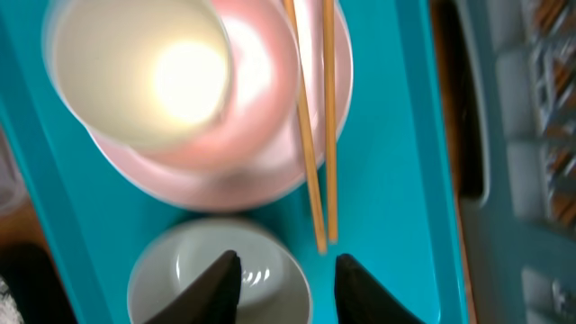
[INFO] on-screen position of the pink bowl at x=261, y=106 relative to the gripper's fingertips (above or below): above
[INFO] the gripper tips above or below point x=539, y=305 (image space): above
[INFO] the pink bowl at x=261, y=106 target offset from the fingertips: left by 1.9 cm, up by 1.5 cm, forward by 13.8 cm
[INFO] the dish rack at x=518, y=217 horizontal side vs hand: right
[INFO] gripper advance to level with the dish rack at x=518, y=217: 7.9 cm
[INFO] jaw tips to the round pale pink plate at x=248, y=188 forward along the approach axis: 11.2 cm
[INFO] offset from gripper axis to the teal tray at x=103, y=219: left by 14.5 cm, down by 6.7 cm
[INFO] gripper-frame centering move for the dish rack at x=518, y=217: right by 14.7 cm, down by 4.0 cm
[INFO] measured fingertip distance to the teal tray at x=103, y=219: 19.5 cm
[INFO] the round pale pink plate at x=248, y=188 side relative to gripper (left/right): left
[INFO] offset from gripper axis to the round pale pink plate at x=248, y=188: left by 2.8 cm, down by 3.8 cm
